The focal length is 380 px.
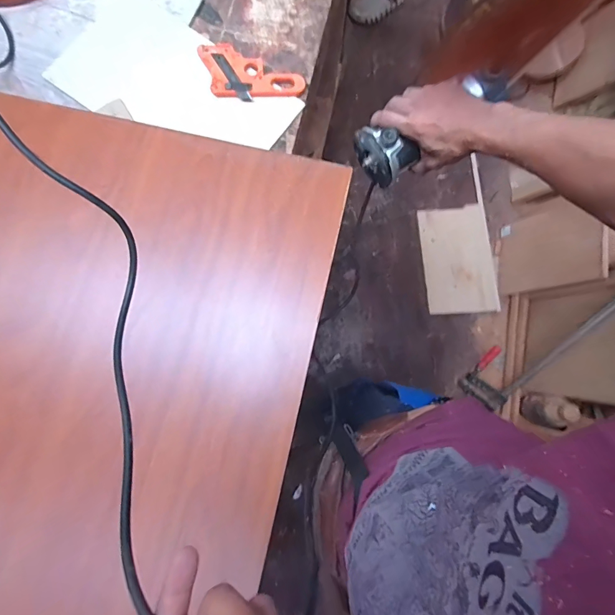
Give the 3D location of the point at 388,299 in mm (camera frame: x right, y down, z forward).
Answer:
(303, -30, 1422)

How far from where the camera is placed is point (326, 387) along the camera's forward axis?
4.234 ft

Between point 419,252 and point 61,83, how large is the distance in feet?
3.965

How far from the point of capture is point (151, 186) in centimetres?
52.6

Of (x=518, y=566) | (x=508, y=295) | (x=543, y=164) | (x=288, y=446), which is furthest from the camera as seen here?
(x=508, y=295)

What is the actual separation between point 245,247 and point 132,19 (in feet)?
1.579

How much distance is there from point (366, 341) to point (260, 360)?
94.7 cm

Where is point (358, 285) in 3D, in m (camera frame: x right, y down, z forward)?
(0.191, -0.084, 1.419)

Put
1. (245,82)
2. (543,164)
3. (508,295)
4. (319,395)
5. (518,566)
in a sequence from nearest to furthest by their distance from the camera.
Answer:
(518,566) → (543,164) → (245,82) → (319,395) → (508,295)

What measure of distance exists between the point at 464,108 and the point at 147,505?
2.031 ft

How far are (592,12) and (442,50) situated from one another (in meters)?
0.493

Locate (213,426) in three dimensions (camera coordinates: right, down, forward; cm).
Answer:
(-12.0, 15.2, 48.3)

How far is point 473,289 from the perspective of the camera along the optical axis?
1.427m

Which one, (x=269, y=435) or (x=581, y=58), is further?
(x=581, y=58)

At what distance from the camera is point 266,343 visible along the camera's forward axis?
50.0 centimetres

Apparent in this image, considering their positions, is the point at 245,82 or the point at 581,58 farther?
the point at 581,58

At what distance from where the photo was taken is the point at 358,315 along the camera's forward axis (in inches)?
55.60

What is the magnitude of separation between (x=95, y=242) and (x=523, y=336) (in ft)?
4.654

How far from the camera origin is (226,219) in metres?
0.535

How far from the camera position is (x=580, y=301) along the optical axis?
1289mm

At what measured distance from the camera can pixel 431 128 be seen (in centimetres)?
46.4

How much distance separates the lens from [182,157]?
0.536 metres

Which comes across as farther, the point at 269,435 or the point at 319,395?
the point at 319,395
